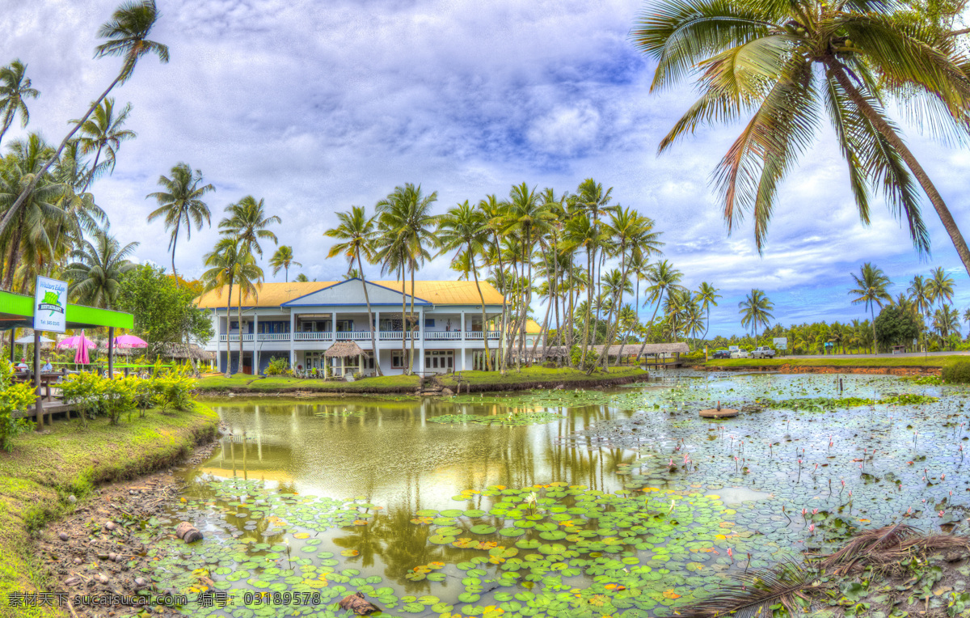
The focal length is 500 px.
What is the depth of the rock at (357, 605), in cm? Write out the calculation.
Endpoints: (344, 597), (380, 612)
True span ≈ 32.9 cm
Apparent span = √((380 − 344)² + (612 − 597)²) = 39 px
Distance from the camera = focal length × true span ÷ apparent span = 500 × 32.9 ÷ 39 = 421.8 cm
